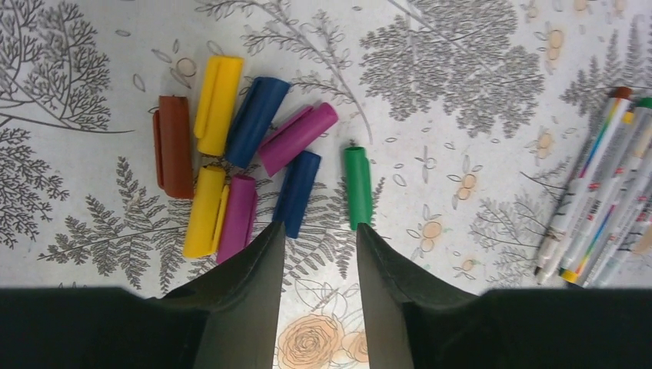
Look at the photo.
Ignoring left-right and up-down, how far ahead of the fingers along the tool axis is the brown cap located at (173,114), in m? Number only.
0.024
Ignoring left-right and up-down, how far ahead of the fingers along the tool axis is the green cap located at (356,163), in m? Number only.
0.031
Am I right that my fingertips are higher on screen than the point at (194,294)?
yes
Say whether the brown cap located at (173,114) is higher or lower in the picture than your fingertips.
higher
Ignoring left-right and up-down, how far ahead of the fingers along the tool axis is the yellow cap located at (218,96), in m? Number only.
0.030
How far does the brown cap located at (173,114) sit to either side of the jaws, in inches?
left 2.3
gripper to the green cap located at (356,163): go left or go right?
right
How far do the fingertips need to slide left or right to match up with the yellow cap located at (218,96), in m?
left 0.041
